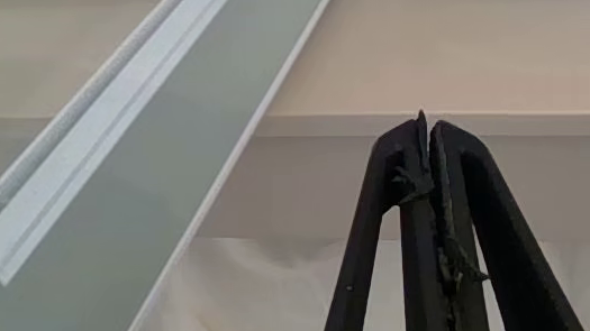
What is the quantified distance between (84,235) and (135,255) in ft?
0.086

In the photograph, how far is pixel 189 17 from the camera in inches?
11.32

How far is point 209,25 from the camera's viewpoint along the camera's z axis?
28.5cm

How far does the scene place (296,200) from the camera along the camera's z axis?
41.3 centimetres

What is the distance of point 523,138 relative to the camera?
1.174 feet

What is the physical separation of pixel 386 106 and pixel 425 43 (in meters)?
0.061

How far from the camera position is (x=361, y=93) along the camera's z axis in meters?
0.376

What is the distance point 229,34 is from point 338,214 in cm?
15.1

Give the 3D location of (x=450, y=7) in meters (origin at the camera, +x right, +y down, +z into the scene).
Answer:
(0.092, -0.095, 0.430)

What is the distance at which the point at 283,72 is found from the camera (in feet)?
1.188

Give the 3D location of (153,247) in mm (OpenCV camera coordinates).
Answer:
(-46, 27, 242)

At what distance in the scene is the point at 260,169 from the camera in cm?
39.8

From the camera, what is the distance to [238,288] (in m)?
0.634

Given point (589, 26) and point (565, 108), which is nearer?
point (565, 108)

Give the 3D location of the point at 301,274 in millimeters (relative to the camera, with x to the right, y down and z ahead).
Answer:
(6, 92, 612)

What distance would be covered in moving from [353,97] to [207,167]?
11.8cm

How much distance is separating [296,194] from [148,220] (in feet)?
0.575

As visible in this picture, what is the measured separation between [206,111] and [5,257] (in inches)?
4.53

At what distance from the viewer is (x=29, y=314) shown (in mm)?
186
